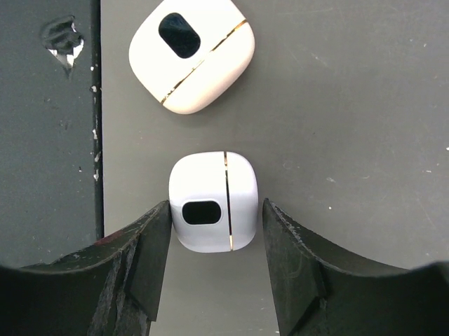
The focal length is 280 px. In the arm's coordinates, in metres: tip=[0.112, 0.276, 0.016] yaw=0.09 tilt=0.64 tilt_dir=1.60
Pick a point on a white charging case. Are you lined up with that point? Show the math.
White charging case: pixel (212, 185)
Going straight down, the gripper lands at: (217, 207)
Offset right in the image ≈ -0.003 m
Offset up in the image ≈ 0.016 m
Image right, in the arm's axes = (cos(yaw), sin(yaw)) = (cos(0.09), sin(0.09)) = (0.996, 0.090)
Image up, in the arm's axes = (-sin(yaw), cos(yaw)) = (-0.090, 0.996)
Move = offset right · image right + offset up · image up = -0.003 · (0.996, 0.090) + 0.016 · (-0.090, 0.996) = (-0.004, 0.016) m
New position = tip + move = (0.112, 0.276) + (-0.004, 0.016) = (0.108, 0.292) m
Distance to move = √((-0.004)² + 0.016²) = 0.016 m
Lined up (within 0.02 m)? 0.016 < 0.02, so yes
